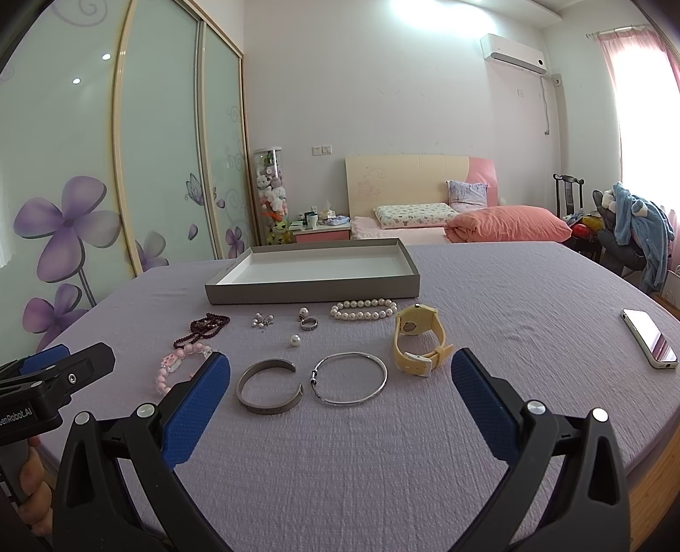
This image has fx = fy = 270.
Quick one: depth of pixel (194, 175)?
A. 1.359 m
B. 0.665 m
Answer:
A
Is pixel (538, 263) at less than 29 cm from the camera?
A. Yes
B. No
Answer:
B
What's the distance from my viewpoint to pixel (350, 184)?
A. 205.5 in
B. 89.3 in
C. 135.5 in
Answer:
B
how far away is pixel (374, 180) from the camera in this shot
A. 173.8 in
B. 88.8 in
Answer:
B
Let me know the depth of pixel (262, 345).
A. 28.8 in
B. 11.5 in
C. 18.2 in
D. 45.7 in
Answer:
B
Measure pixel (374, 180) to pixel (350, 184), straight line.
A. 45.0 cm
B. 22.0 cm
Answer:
B
